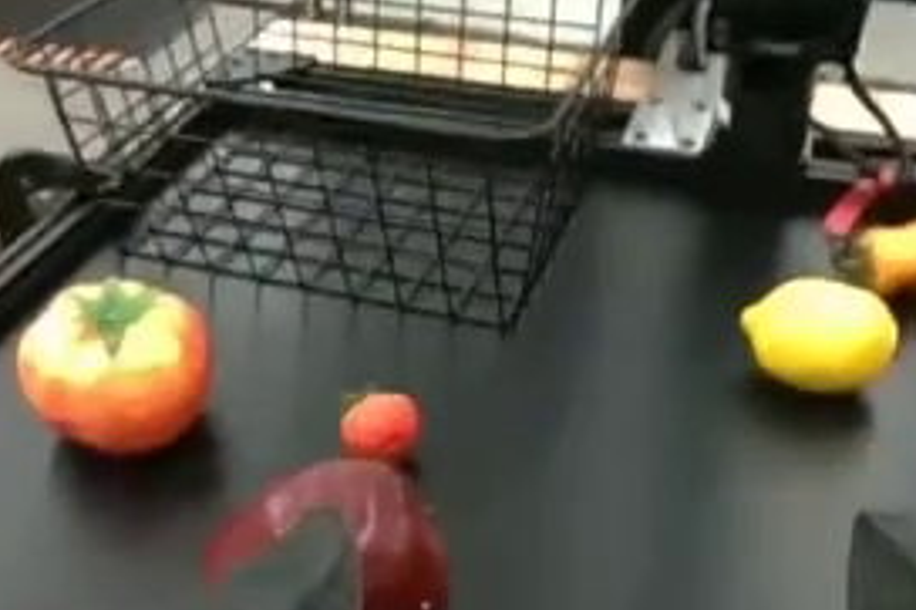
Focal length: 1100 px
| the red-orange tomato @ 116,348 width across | 79 millimetres |
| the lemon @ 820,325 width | 70 millimetres |
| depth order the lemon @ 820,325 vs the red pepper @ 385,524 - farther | The lemon |
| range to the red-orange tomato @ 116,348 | 454 millimetres |
